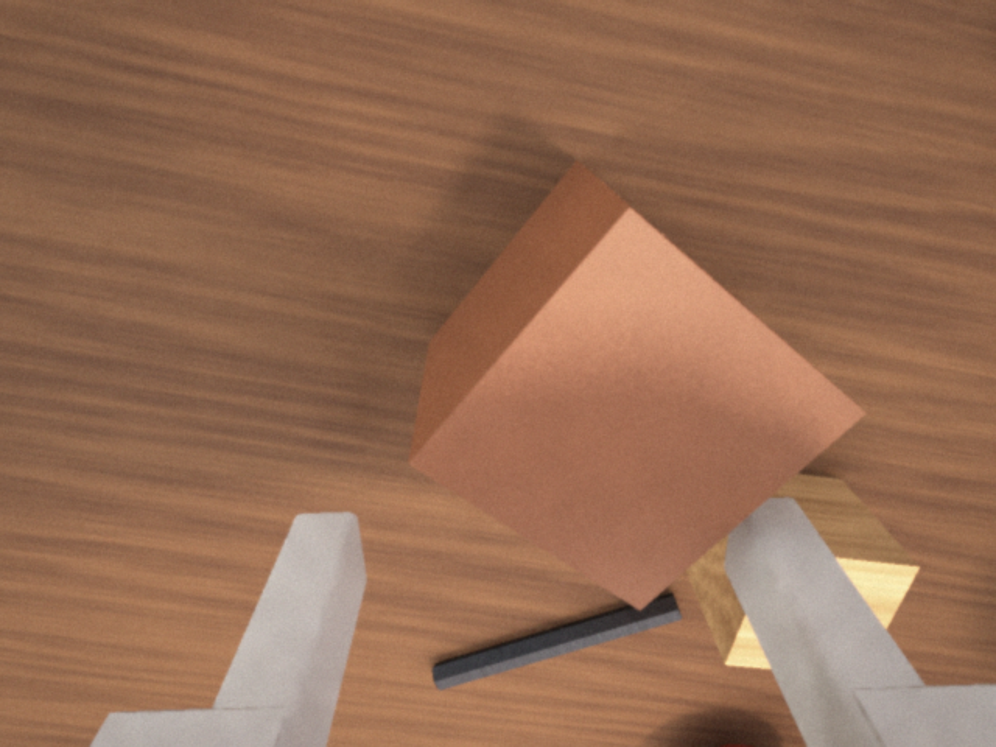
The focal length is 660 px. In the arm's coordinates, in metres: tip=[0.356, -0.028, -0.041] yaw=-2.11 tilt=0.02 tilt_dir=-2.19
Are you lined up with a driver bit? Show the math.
Driver bit: pixel (556, 641)
Spot straight below the gripper: (530, 442)
Gap right in the image: about 0.006 m
Gap up in the image: about -0.056 m
Image right, in the arm's axes = (cos(yaw), sin(yaw)) = (cos(-2.11), sin(-2.11)) = (-0.513, -0.858)
Image up, in the arm's axes = (-sin(yaw), cos(yaw)) = (0.858, -0.513)
Move = gap right * image right + gap up * image up = 0.006 * (-0.513, -0.858) + (-0.056) * (0.858, -0.513) = (-0.051, 0.024) m
New position = tip + move = (0.356, -0.028) + (-0.051, 0.024) = (0.305, -0.004) m
Length of the move = sqrt((-0.051)^2 + 0.024^2) = 0.056 m
Lined up (within 0.02 m)? 0.056 >= 0.02, so no
